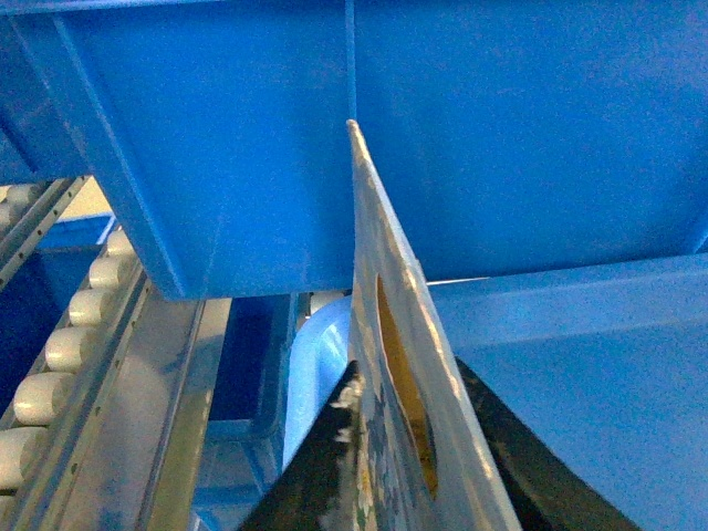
1. Could you estimate how far the spot at 74,311 is from the camera?
12.1 in
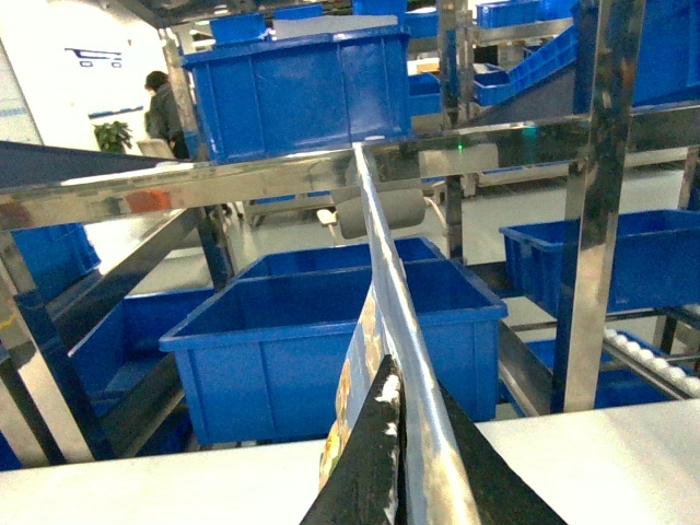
2. Could you estimate how far the steel rack post seen at 596,209 is from the camera?
17.0 in
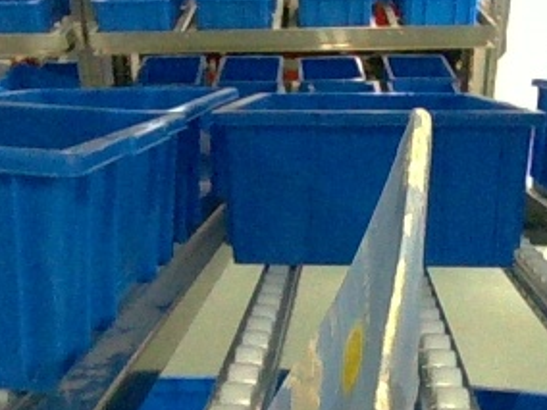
3. Could you estimate how far the spot at 268,337 is from the camera?
27.5 in
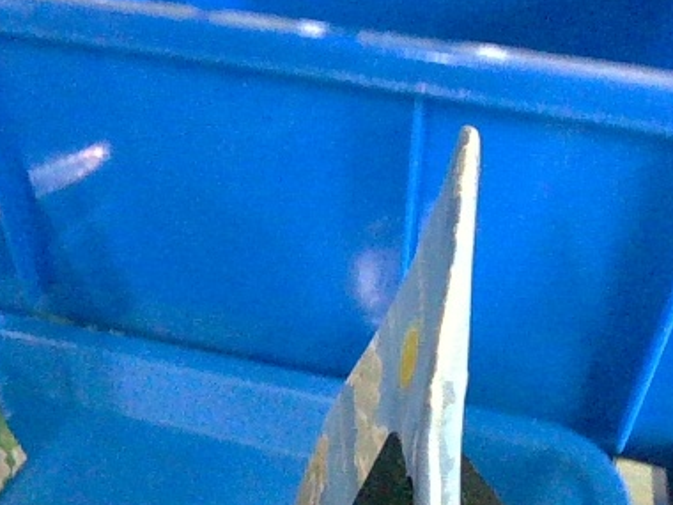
4. Could you estimate how far the spot at 371,360 is from the camera?
5.8 in
